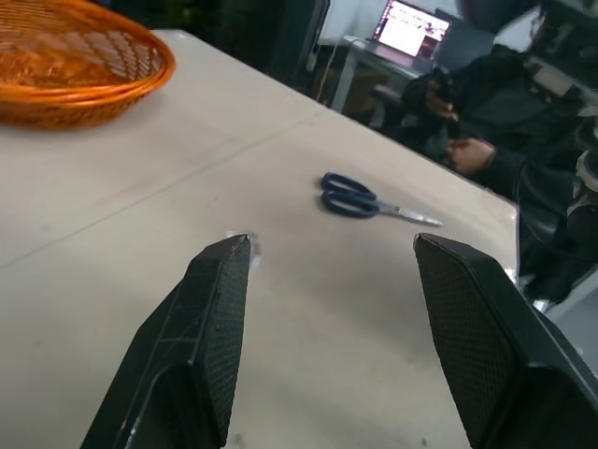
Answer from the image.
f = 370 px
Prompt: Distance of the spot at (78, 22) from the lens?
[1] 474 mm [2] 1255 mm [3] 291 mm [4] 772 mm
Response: 1

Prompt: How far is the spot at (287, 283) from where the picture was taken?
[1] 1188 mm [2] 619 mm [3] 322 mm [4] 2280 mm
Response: 3

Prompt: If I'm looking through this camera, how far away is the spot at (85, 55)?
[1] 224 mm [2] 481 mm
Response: 2

